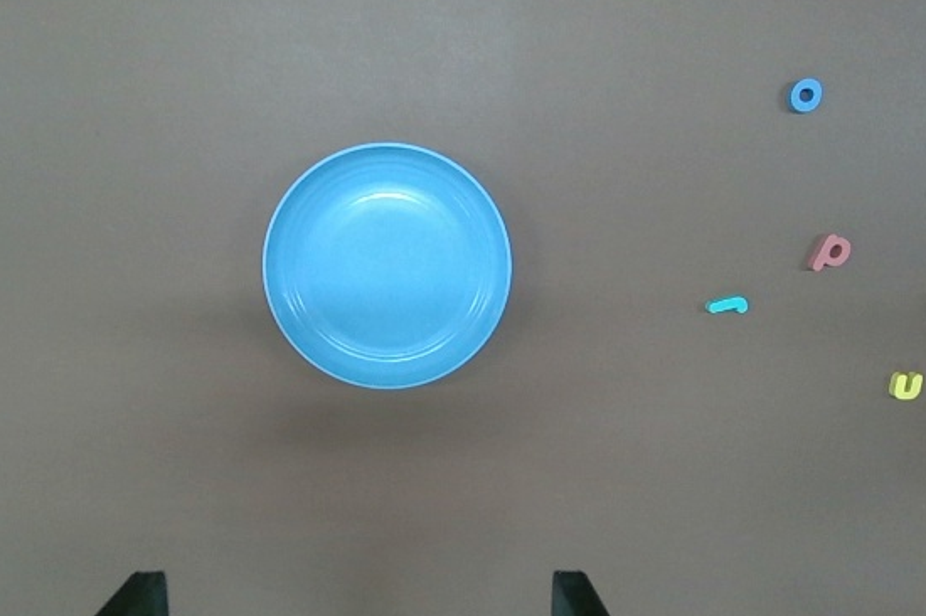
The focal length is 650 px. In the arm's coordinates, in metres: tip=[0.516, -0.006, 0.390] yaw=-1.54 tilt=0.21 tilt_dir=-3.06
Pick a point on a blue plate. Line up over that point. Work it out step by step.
Blue plate: pixel (388, 265)
Where the gripper would land: (383, 276)
Gap right in the image: about 0.004 m
Gap up in the image: about 0.010 m
Image right, in the arm's axes = (cos(yaw), sin(yaw)) = (cos(-1.54), sin(-1.54)) = (0.031, -1.000)
Image up, in the arm's axes = (-sin(yaw), cos(yaw)) = (1.000, 0.031)
Move = gap right * image right + gap up * image up = 0.004 * (0.031, -1.000) + 0.010 * (1.000, 0.031) = (0.010, -0.004) m
Goal = tip + move = (0.516, -0.006) + (0.010, -0.004) = (0.526, -0.010) m
Distance to move = sqrt(0.010^2 + (-0.004)^2) = 0.011 m
Lined up already (within 0.02 m)? 0.011 < 0.02, so yes
